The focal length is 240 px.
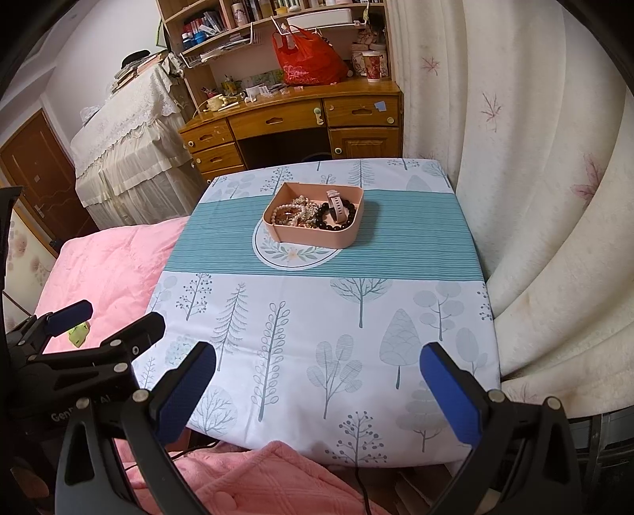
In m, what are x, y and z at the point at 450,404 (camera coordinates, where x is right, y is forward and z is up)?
(0.053, 0.076, -0.052)

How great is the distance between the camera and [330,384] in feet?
0.993

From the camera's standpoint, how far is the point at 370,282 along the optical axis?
38.0 centimetres

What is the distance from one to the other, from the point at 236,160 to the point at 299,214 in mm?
987

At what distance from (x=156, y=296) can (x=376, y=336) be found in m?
0.461

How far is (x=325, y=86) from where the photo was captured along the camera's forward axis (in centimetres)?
93.7

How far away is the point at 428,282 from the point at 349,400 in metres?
0.217

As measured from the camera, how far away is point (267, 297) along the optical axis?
1.307 feet

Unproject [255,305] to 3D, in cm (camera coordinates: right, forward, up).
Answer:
(-10.4, 39.4, -5.4)

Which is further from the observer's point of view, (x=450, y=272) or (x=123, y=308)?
(x=123, y=308)

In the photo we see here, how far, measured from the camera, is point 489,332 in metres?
0.290

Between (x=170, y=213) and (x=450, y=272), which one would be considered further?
(x=170, y=213)

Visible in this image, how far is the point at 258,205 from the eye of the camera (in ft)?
1.789

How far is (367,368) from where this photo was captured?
30.6 centimetres

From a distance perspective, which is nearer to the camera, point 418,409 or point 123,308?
point 418,409

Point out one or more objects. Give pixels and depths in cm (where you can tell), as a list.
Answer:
- black bead bracelet [332,225]
- pink watch [338,205]: 42.2 cm

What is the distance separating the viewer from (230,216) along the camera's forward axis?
54.5cm

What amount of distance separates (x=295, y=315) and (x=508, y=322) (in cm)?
32.3
